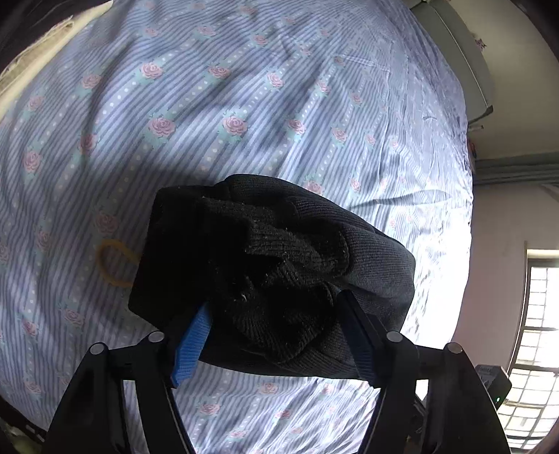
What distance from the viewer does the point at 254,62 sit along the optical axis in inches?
7.57

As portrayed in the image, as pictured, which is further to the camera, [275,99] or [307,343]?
[275,99]

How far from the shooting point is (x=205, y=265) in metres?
0.100

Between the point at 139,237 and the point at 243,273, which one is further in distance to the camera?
the point at 139,237

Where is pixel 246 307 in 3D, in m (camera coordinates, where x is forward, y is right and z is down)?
(0.096, -0.015, 0.037)

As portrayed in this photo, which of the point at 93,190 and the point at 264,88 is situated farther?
the point at 264,88

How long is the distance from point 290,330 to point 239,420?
19.4 cm

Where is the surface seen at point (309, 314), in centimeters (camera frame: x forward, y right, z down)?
(10.4, 1.5, 4.4)

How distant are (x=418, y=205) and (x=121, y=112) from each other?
0.465 m

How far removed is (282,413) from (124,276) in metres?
0.245

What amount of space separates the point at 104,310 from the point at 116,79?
0.196 meters

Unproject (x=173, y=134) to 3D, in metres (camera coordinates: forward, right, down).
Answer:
(0.154, -0.085, -0.076)

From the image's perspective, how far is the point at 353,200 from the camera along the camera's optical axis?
0.262 metres

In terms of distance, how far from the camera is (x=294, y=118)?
21.6 centimetres

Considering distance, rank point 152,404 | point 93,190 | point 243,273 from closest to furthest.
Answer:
point 152,404
point 243,273
point 93,190

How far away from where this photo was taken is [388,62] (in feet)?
1.183

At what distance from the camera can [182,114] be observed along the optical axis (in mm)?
157

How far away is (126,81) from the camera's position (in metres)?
0.127

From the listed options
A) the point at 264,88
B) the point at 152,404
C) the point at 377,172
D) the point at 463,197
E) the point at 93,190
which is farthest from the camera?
the point at 463,197

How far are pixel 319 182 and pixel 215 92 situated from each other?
140 millimetres

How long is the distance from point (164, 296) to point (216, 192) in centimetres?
6.4

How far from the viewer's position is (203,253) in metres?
0.100

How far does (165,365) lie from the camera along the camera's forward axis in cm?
5.8
